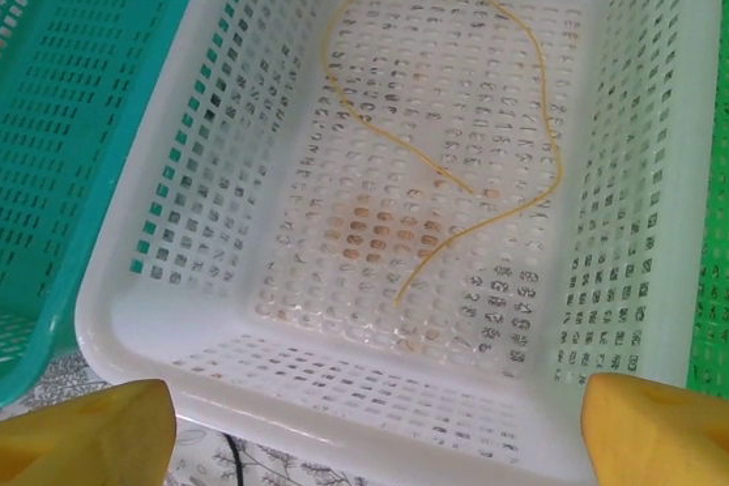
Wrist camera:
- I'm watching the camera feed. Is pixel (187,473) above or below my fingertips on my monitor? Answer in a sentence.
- In the image, pixel (187,473) is below the fingertips.
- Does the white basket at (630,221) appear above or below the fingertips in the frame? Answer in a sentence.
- The white basket at (630,221) appears above the fingertips in the frame.
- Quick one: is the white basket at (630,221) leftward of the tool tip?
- no
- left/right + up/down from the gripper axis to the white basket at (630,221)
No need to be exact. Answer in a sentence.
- To line the gripper up with the white basket at (630,221) in its own frame, it should move 12 cm right and 4 cm down.
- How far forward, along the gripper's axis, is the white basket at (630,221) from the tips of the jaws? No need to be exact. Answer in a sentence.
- To be level with the white basket at (630,221), the gripper must still advance 14 cm.
